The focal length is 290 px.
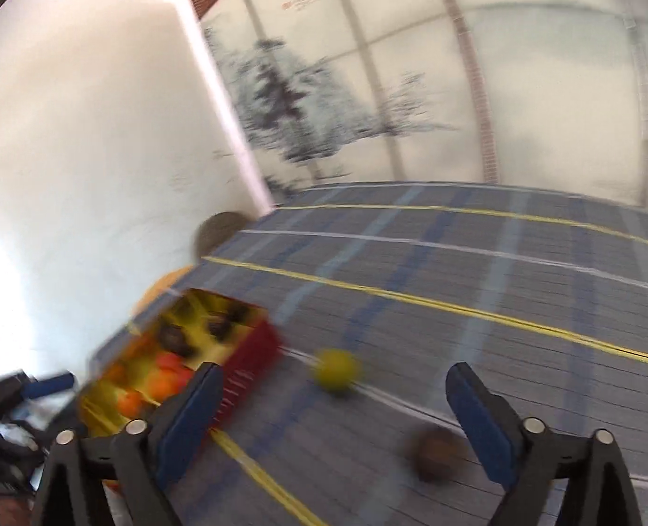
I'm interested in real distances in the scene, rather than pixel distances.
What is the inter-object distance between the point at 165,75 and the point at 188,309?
66.40 inches

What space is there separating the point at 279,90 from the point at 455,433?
1513mm

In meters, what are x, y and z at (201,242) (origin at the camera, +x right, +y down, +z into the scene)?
(-0.716, -0.128, 1.595)

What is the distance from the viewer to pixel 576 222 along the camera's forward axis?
288 mm

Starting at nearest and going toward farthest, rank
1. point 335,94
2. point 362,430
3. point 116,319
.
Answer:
point 362,430, point 335,94, point 116,319

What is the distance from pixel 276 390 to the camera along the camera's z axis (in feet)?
0.784

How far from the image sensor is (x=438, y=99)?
0.756 metres

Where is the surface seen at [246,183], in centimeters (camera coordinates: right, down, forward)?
(-52.0, -53.7, 184.2)

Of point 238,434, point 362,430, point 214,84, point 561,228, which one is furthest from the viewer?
point 214,84

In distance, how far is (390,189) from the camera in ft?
1.868

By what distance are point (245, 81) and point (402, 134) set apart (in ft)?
3.139

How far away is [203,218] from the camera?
1.665 meters

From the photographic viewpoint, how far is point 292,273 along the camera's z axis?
40.6 cm

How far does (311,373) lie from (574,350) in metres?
0.233

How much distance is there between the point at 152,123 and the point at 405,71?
135.7cm

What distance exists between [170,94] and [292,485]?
1.887 meters

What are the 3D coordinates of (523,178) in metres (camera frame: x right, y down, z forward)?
(0.558, -0.253, 0.654)

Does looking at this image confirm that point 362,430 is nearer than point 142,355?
Yes

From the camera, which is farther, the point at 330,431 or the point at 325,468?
the point at 330,431

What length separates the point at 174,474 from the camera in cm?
5.7

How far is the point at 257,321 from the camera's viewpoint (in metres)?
0.252

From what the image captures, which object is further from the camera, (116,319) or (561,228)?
(116,319)

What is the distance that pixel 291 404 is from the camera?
0.222 m
